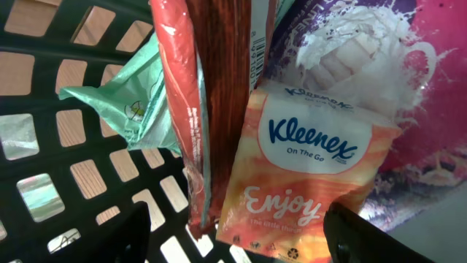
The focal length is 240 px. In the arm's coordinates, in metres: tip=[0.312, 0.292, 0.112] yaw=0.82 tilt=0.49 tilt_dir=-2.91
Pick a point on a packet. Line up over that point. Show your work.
Packet: at (315, 142)
Going straight down, the gripper lands at: (236, 211)
Offset right in the picture: about 0.028 m
Offset up in the picture: about 0.032 m
Picture right, in the arm's axes = (cos(yaw), sin(yaw)) = (cos(0.82), sin(0.82)) = (0.682, 0.731)
Picture up, in the arm's axes = (-sin(yaw), cos(yaw)) = (-0.731, 0.682)
Move = offset right * picture right + offset up * picture up = 0.028 * (0.682, 0.731) + 0.032 * (-0.731, 0.682) = (-0.004, 0.042) m
New position = tip + move = (0.312, 0.292) + (-0.004, 0.042) = (0.308, 0.334) m
Distance to move = sqrt((-0.004)^2 + 0.042^2) = 0.042 m
Lined up to begin with (within 0.02 m)? 0.042 >= 0.02, so no
